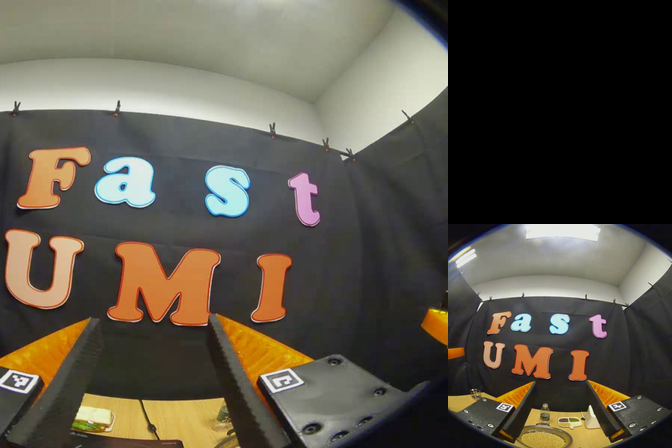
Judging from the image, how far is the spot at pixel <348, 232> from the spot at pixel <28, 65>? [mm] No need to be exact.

3876 millimeters.

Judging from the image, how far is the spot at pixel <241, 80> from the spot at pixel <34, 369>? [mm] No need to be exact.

3128 millimeters.

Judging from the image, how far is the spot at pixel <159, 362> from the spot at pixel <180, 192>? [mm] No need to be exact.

688 millimeters.

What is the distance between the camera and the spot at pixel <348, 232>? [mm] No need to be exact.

1052 millimeters.

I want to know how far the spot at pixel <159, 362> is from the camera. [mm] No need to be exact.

613 millimeters.

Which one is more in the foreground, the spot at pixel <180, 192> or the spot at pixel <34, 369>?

The spot at pixel <34, 369>.

